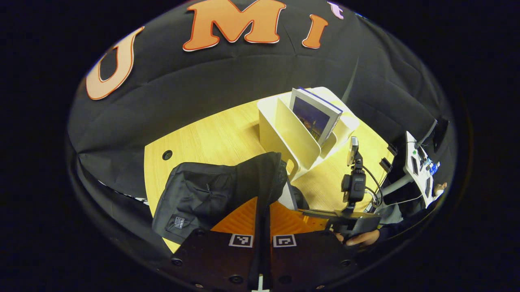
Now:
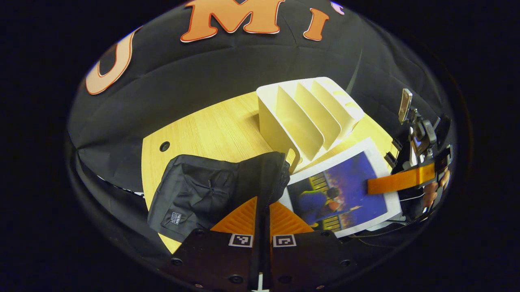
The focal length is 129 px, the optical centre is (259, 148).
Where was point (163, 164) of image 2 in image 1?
[167, 172]
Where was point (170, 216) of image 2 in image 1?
[173, 221]
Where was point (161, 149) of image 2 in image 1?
[164, 157]
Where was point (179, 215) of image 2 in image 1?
[182, 220]
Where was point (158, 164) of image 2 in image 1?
[161, 171]
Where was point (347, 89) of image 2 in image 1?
[344, 96]
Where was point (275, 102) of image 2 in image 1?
[274, 114]
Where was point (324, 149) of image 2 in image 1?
[321, 158]
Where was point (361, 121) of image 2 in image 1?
[357, 129]
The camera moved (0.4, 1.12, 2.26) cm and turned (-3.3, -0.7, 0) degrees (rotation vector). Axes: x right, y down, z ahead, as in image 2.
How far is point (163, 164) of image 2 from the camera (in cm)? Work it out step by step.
Same point in image 1: (167, 172)
Lens distortion: too large to triangulate
Estimated depth ~ 40.7 cm
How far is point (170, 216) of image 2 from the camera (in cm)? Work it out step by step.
Same point in image 1: (173, 221)
Lens distortion: too large to triangulate
Estimated depth ~ 20.2 cm
